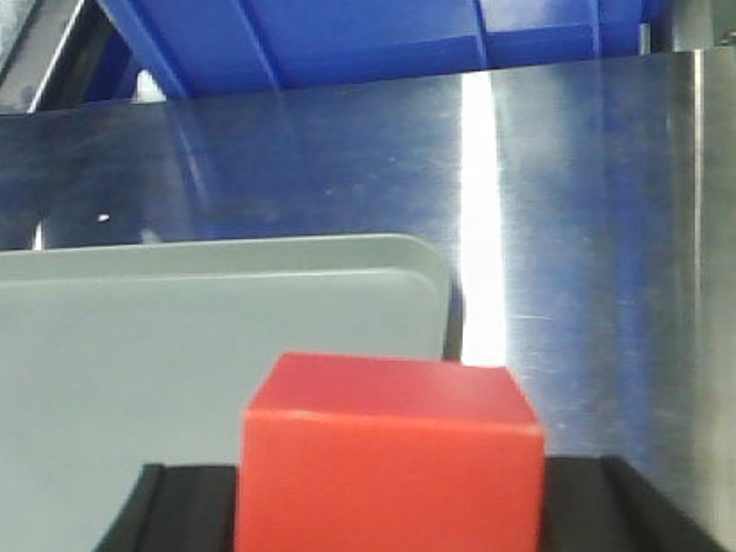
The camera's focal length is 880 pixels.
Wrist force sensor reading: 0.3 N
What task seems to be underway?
The gripper seems to be holding a block, either picking it up from or placing it on a tray.
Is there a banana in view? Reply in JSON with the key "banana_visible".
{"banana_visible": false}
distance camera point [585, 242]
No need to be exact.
~0.40m
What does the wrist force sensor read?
The wrist force sensor reads 0.3 N.
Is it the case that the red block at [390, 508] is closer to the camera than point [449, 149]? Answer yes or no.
Yes
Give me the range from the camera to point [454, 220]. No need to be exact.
~0.43m
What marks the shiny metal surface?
A bright white streak of reflected light
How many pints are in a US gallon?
Eight pints
